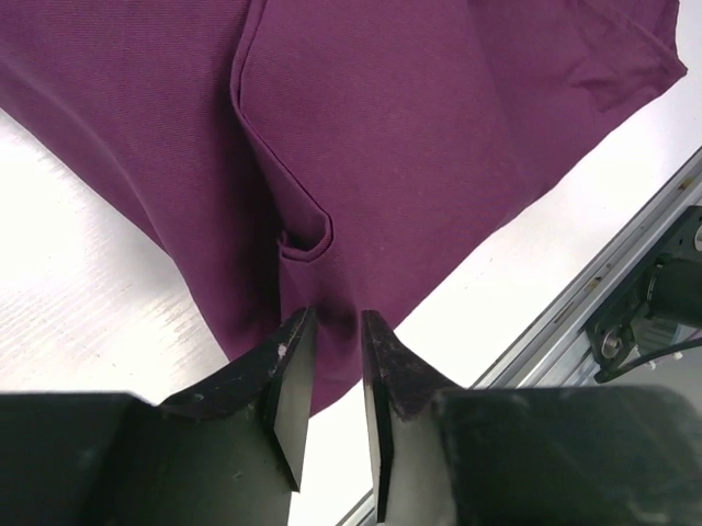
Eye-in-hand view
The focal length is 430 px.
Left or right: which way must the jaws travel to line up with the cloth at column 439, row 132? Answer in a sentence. Horizontally, the cloth at column 439, row 132 is offset from the gripper to the right.
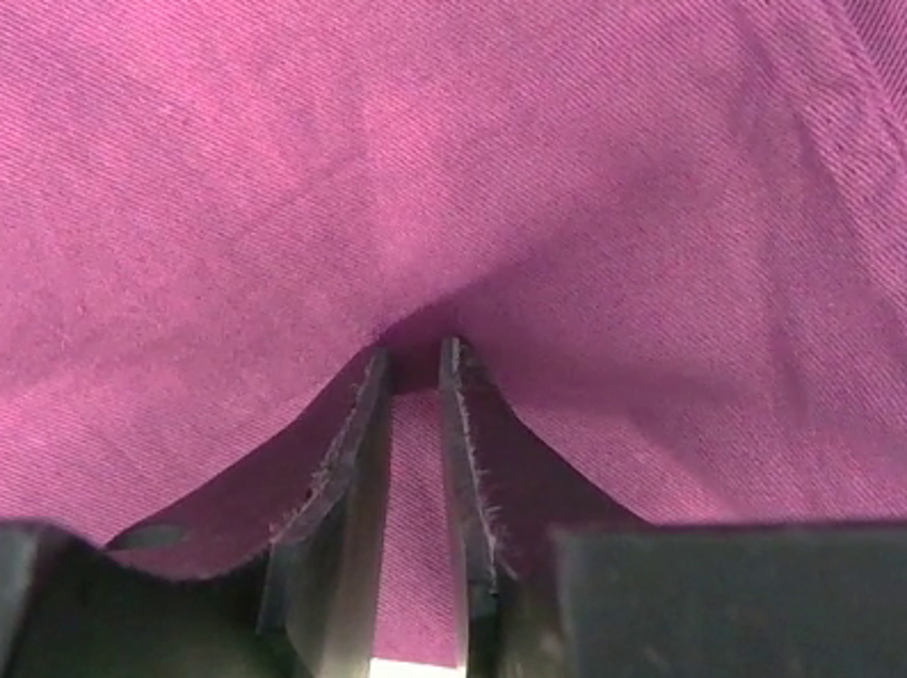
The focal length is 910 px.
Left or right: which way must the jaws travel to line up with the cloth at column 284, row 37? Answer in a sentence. Horizontally, the cloth at column 284, row 37 is offset from the gripper to the left.
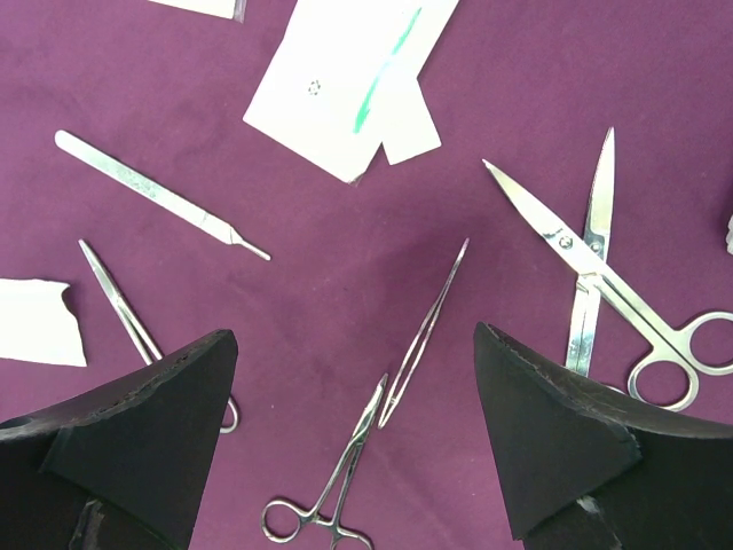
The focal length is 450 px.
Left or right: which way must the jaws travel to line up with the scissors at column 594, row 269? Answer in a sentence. Horizontally, the scissors at column 594, row 269 is offset from the gripper to the right.
